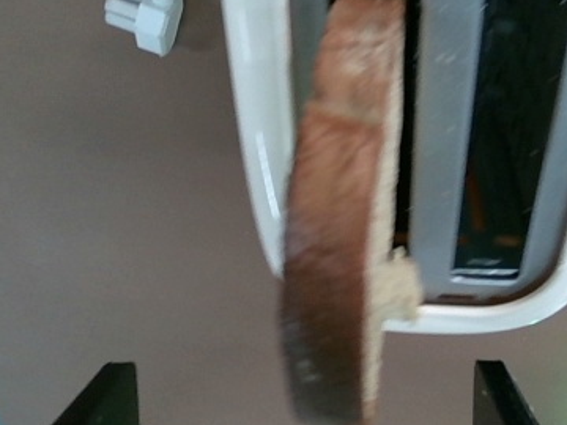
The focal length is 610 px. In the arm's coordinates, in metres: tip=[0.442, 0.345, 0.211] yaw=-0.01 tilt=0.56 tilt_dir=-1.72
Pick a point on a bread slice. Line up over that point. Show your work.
Bread slice: pixel (348, 282)
Where the gripper would land: (357, 24)
Gap right in the picture ≈ 0.013 m
Gap up in the picture ≈ 0.054 m (as if seen from straight overhead; perspective puts the point's pixel below the landing spot)
Picture right, in the arm's axes = (cos(yaw), sin(yaw)) = (cos(-0.01), sin(-0.01)) = (1.000, -0.010)
Picture up, in the arm's axes = (-sin(yaw), cos(yaw)) = (0.010, 1.000)
Move = gap right × picture right + gap up × picture up = 0.013 × (1.000, -0.010) + 0.054 × (0.010, 1.000) = (0.014, 0.054) m
Target = tip + move = (0.442, 0.345) + (0.014, 0.054) = (0.456, 0.399) m
Length of the move = √(0.014² + 0.054²) = 0.056 m
Lined up to begin with (within 0.02 m)? 0.056 ≥ 0.02, so no
